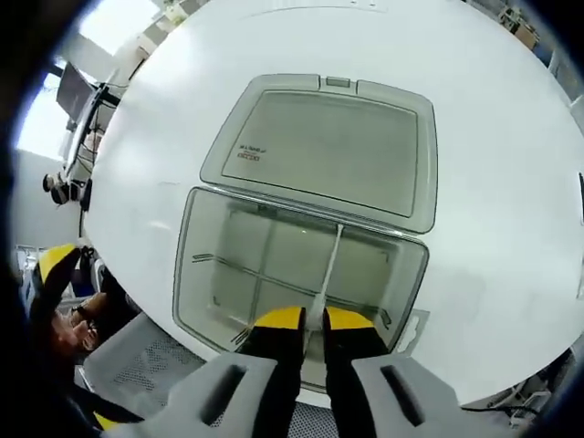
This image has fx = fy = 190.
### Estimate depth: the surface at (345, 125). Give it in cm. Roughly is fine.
13

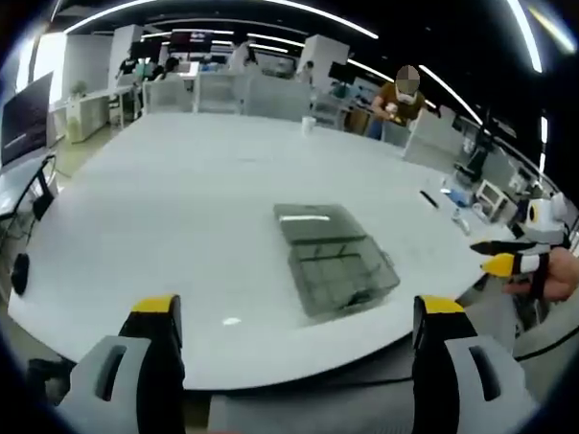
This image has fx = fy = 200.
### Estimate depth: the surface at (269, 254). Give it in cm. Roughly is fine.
35

